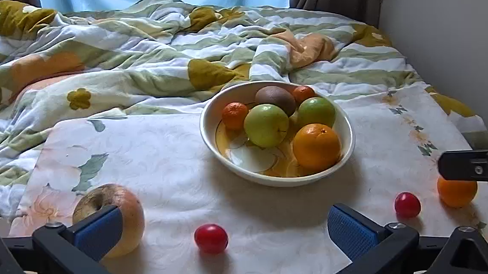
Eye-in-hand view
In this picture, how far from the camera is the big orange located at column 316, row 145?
34.5 centimeters
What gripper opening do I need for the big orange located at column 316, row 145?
5.5 centimeters
